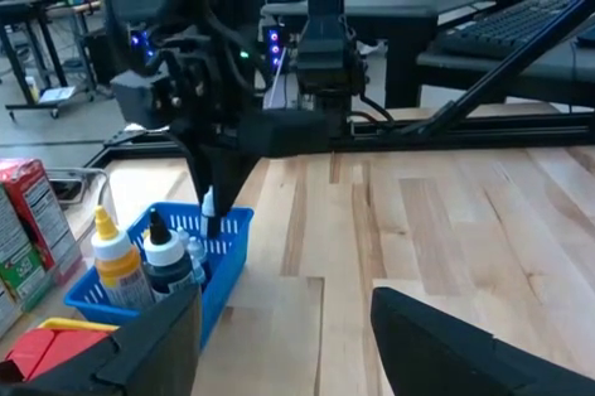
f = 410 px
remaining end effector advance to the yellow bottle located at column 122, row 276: 18.4 cm
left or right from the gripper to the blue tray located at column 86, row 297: left
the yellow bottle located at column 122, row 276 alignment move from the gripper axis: 10.8 cm to the left; 8.4 cm down
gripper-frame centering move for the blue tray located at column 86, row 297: 14.4 cm to the left; 10.8 cm down
